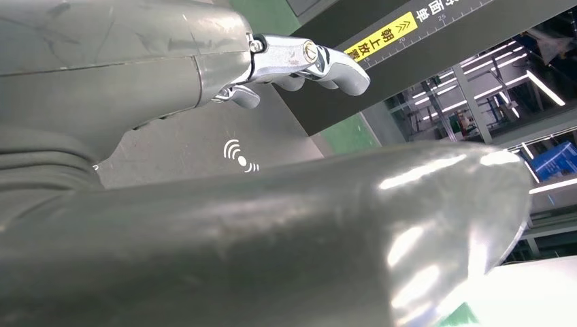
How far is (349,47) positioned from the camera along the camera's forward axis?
397 millimetres
